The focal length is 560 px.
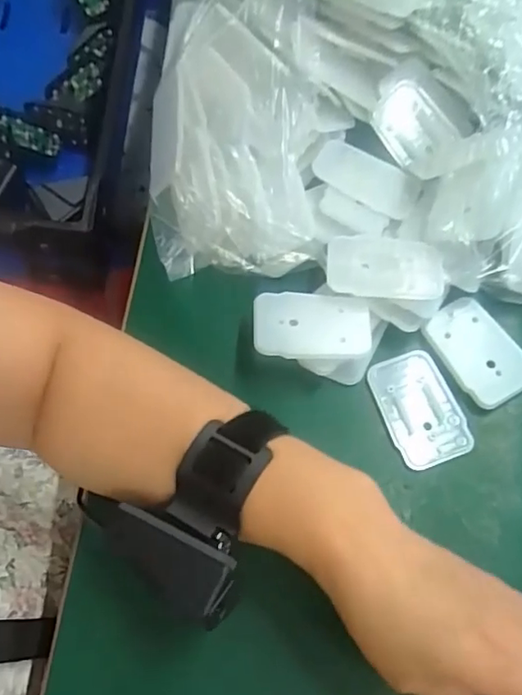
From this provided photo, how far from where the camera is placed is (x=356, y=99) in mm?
392

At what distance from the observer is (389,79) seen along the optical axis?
40.3 cm

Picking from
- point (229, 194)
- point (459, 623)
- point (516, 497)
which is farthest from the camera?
point (229, 194)

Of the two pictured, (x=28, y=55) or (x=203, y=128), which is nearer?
(x=203, y=128)

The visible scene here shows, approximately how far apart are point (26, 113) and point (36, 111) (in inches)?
0.43

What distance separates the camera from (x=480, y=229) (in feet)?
1.124

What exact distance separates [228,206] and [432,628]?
0.832ft

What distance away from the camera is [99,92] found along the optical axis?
2.053 ft

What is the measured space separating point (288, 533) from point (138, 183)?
54.0 cm

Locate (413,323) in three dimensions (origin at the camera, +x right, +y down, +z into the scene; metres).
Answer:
(0.092, -0.011, 0.347)

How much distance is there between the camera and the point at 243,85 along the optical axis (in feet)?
1.235

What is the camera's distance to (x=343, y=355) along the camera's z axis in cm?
32.8

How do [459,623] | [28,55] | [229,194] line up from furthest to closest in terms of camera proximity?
[28,55] → [229,194] → [459,623]

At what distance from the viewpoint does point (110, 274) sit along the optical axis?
1.684 feet

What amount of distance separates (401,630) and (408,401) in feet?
0.482

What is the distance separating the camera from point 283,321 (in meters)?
0.332

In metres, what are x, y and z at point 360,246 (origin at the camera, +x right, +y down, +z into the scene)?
(0.060, -0.058, 0.357)

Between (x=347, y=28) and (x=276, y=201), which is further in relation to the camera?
(x=347, y=28)

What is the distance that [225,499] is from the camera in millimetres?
240

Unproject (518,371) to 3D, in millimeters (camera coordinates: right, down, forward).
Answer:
(152, 17, 337)

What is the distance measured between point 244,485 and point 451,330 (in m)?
0.178

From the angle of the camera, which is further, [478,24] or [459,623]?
[478,24]

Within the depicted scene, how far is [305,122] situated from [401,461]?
0.216 meters
